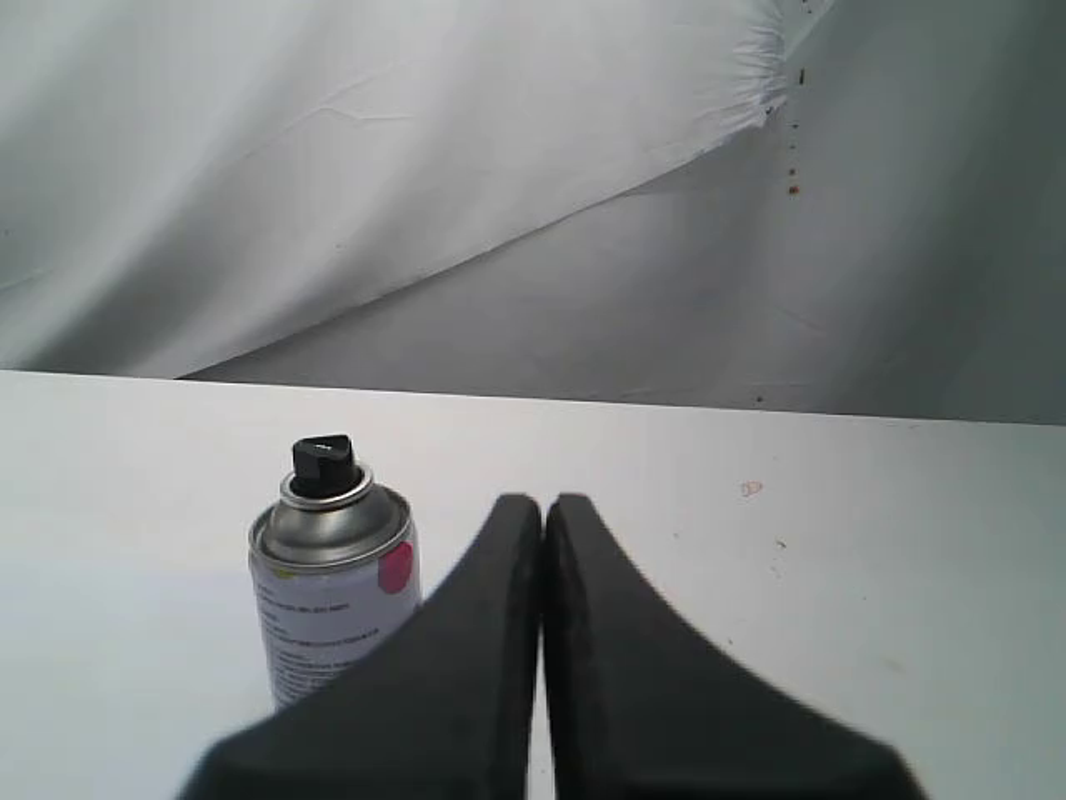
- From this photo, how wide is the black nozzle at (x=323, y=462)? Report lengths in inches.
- Best guess: 0.9 inches.
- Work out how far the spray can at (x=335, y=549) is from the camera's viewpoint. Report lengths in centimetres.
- Around 28.6 centimetres.
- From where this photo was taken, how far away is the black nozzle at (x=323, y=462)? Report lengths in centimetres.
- Its depth is about 29.4 centimetres.
